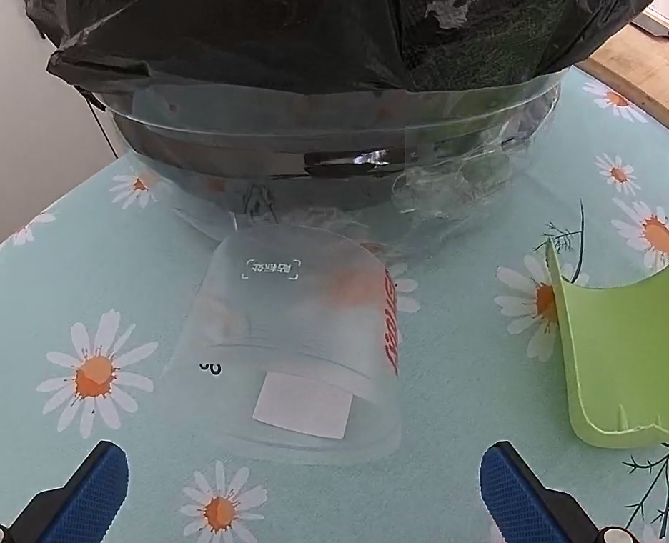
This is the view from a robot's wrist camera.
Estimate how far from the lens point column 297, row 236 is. 13.8 cm
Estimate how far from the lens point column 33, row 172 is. 100.4 cm
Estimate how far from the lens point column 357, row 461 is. 15.8 cm
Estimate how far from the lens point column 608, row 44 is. 33.9 cm
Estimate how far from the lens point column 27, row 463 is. 15.7 cm
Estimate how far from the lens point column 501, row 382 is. 17.4 cm
